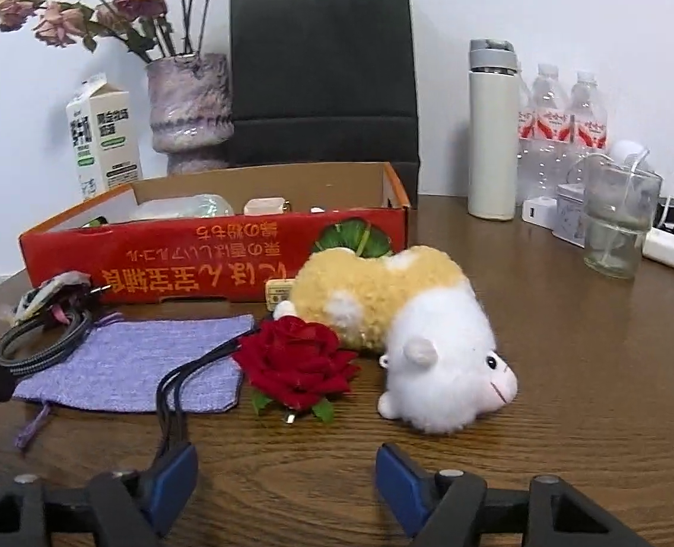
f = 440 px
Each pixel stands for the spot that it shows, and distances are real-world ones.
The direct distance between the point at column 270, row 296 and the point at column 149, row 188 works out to 31 centimeters.
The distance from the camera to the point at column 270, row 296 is 31 centimeters.
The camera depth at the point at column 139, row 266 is 32 centimeters.
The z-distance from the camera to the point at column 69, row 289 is 29 centimeters.
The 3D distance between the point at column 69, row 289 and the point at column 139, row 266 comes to 6 centimeters.
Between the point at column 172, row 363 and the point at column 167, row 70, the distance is 48 centimeters.
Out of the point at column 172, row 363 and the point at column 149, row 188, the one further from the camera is the point at column 149, row 188.
